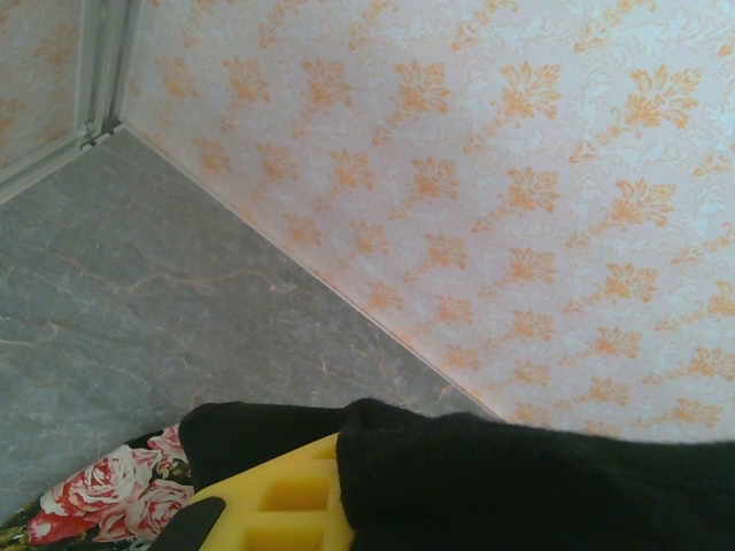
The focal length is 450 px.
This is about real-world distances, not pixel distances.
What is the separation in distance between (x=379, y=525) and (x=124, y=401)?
44.2cm

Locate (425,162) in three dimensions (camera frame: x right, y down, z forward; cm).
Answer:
(6.4, -11.5, 45.4)

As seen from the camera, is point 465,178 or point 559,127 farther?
point 465,178

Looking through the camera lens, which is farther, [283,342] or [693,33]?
[283,342]

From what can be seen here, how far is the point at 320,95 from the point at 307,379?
316 millimetres

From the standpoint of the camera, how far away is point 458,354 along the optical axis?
24.81 inches

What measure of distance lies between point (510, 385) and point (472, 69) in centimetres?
43.2

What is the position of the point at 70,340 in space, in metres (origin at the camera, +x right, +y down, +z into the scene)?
(-0.276, 0.060, 0.424)

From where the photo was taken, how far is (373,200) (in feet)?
1.678

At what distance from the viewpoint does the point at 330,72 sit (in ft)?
1.407

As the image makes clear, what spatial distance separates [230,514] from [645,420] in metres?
0.665

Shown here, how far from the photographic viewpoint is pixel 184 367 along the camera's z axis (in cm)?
46.8

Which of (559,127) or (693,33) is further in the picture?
(559,127)

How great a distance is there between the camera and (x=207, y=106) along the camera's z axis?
51.1 centimetres

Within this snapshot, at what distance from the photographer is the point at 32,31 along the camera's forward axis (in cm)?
41.1

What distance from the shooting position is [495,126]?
15.89 inches

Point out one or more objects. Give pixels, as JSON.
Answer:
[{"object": "black cloth", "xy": [528, 483]}]

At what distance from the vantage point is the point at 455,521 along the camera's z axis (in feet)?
0.189
